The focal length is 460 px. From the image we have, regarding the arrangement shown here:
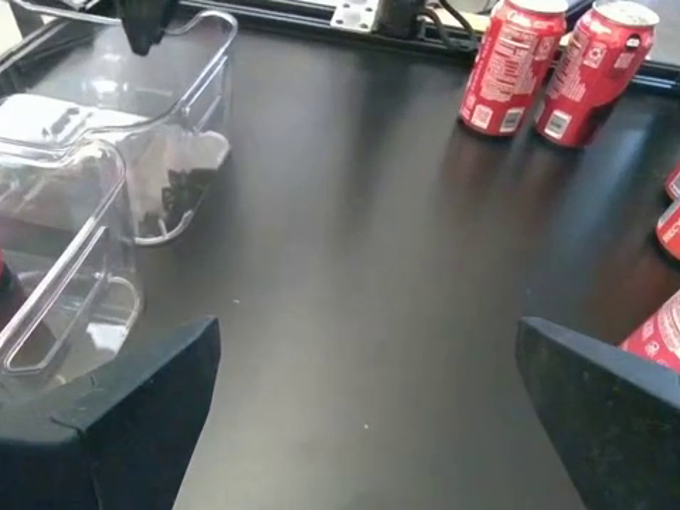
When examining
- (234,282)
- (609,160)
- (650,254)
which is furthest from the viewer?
(609,160)

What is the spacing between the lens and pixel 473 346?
29.9 centimetres

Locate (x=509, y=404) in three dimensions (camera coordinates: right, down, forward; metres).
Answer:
(0.102, 0.090, 0.275)

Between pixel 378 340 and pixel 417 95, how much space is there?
1.021ft

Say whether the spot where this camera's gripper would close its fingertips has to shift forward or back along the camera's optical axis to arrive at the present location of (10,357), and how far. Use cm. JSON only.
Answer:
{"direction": "forward", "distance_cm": 5.9}

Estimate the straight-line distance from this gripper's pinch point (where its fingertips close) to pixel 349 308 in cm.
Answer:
20.0

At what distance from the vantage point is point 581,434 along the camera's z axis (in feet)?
0.273

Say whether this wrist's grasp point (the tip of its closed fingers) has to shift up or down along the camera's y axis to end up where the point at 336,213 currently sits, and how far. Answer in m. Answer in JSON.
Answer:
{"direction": "up", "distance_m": 0.054}

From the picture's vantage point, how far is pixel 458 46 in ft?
1.805

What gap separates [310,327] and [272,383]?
4.4 centimetres

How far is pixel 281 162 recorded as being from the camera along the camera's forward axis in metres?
0.404

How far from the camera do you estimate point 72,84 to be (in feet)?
1.510

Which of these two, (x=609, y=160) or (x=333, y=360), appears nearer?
(x=333, y=360)

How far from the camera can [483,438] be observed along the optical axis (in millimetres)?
260

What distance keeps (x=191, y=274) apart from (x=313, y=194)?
0.121 m

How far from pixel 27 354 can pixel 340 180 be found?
270 mm

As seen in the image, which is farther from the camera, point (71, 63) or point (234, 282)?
point (71, 63)

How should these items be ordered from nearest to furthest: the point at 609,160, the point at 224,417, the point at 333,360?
the point at 224,417 < the point at 333,360 < the point at 609,160

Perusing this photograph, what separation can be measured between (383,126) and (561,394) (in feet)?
1.303

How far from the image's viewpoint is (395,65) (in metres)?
0.539

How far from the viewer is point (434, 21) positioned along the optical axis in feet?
1.857

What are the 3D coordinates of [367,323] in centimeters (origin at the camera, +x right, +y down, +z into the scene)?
(1.8, 4.5, 30.3)

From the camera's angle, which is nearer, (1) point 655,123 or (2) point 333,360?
(2) point 333,360

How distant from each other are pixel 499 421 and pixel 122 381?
0.807ft

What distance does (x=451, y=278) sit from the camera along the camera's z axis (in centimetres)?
33.5

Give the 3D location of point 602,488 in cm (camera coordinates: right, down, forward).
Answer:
(4.5, 4.0, 7.8)

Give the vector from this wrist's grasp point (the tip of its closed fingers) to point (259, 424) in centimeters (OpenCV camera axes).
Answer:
(-5.3, 7.3, 14.3)
